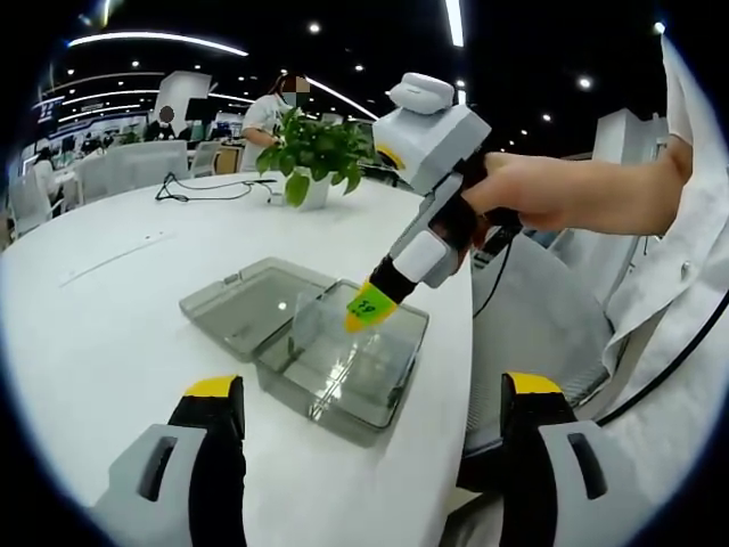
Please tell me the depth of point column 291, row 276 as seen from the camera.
Approx. 31.5 cm
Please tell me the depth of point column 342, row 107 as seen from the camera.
Approx. 448.6 cm
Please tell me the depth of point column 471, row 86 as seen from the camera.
Approx. 297.8 cm
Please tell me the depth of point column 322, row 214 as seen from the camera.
Approx. 69.0 cm
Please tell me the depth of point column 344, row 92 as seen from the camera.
Approx. 411.3 cm
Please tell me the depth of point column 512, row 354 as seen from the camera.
Approx. 25.9 cm
